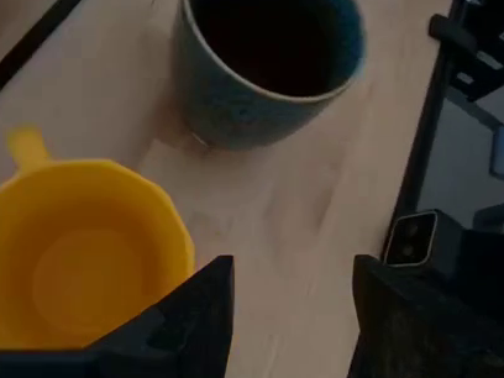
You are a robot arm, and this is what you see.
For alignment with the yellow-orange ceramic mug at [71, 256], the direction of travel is left.
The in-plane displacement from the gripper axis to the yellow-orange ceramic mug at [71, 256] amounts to 12.3 cm to the left and 5.3 cm down.
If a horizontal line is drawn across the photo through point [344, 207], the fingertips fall below it.
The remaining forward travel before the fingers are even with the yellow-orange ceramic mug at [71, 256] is 11.3 cm.
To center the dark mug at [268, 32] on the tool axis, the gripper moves 0.7 cm to the left and 7.2 cm up.
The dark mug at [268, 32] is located 20.3 cm from the end effector's fingertips.
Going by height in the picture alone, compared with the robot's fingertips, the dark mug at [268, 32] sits higher.
